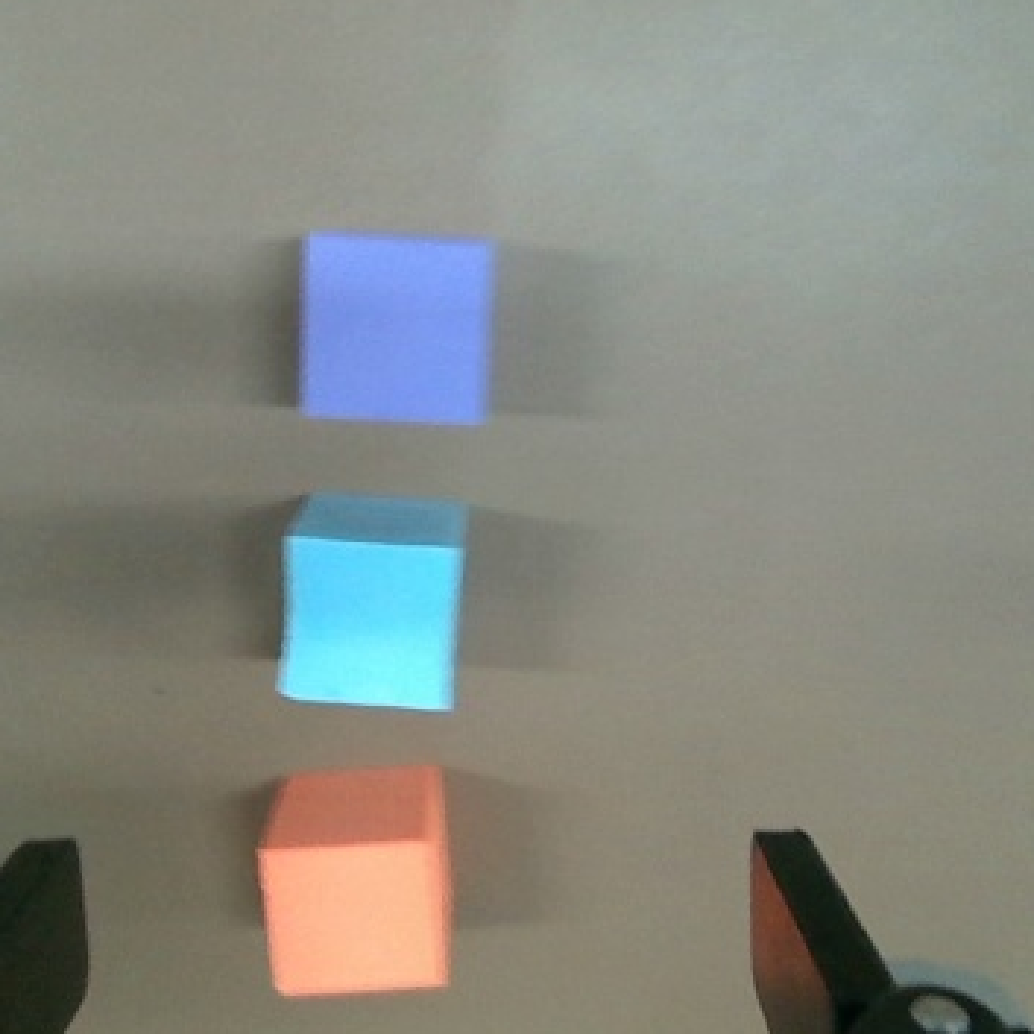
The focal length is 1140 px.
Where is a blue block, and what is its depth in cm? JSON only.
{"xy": [373, 560], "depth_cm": 38.0}
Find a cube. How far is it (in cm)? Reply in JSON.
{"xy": [399, 306], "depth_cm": 35.9}
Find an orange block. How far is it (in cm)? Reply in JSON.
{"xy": [352, 847], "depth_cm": 40.8}
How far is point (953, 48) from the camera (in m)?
0.403
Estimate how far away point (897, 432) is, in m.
0.433
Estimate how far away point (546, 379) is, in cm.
42.7
